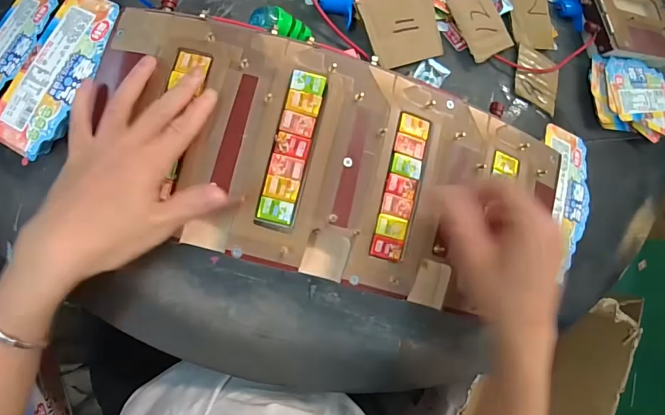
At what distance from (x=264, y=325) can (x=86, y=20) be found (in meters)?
0.329

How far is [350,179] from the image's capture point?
0.345m

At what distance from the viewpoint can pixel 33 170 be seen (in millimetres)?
343

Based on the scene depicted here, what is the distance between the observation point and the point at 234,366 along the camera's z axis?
0.380 meters

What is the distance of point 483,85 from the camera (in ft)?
1.453

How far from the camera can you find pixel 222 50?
1.065 ft

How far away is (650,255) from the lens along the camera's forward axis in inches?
63.06

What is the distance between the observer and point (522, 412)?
0.987ft

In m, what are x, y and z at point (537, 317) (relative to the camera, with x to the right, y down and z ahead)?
(0.150, 0.072, 0.283)

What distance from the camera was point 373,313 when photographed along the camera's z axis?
40.8cm

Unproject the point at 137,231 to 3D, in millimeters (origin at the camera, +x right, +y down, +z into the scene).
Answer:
(-120, 12, 252)

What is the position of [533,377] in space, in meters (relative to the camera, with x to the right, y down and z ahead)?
(0.159, 0.123, 0.293)

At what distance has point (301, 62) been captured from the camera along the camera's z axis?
1.108 ft

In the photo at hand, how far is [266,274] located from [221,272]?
1.59 inches
